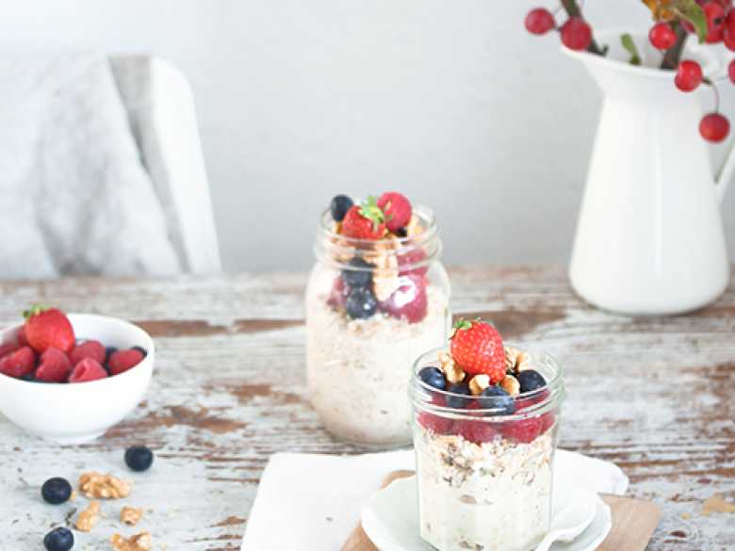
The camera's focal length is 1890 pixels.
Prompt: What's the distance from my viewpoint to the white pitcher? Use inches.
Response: 47.8 inches

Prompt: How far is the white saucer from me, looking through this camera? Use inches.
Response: 37.7 inches

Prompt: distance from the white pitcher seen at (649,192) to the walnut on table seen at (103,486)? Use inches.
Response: 16.1 inches

